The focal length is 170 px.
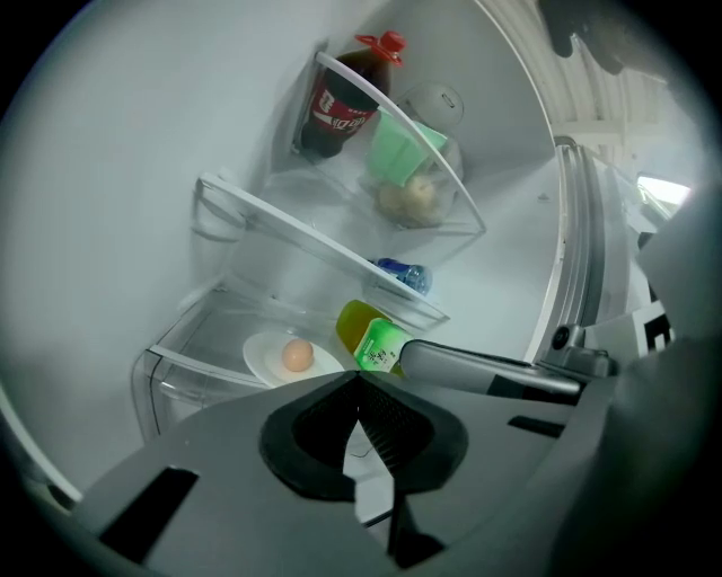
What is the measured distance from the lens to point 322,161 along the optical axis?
0.37m

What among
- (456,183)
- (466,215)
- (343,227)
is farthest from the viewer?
(343,227)

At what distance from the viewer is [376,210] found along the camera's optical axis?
48.1 centimetres

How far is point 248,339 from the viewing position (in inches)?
8.28

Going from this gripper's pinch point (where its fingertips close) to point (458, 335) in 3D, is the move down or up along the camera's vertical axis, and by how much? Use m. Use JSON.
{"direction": "down", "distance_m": 0.031}

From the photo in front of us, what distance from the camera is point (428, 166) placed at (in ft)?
1.06

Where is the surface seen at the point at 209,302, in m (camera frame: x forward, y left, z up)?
(0.272, 0.290, -0.025)

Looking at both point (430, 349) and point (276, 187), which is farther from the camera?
point (276, 187)

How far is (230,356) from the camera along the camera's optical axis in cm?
23.3

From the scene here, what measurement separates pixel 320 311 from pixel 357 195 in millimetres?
346

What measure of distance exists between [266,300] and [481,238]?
51.1cm

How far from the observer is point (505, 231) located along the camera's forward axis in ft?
0.85

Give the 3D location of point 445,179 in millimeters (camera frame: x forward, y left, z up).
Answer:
(329, -202, 254)

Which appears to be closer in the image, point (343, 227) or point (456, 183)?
point (456, 183)

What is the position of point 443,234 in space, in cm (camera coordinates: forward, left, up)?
(38.0, -21.1, 13.4)

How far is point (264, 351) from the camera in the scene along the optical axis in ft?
0.70

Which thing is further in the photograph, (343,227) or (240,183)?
(343,227)

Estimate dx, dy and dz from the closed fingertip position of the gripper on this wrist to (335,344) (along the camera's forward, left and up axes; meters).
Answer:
(0.324, 0.066, -0.091)

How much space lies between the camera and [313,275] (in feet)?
1.46

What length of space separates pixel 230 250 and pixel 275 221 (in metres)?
0.12

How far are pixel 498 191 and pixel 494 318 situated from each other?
0.29 metres

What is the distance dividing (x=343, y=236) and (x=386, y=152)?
9.77 inches

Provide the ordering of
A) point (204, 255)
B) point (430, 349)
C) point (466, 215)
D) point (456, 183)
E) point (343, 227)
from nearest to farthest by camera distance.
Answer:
point (430, 349)
point (204, 255)
point (456, 183)
point (466, 215)
point (343, 227)

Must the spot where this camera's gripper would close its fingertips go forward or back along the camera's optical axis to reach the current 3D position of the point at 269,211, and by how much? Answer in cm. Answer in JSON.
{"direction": "forward", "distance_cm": 2.1}

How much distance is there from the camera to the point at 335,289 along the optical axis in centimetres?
48.6

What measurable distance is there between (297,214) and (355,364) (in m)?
0.38

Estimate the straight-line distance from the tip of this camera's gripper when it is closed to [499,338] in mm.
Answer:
251
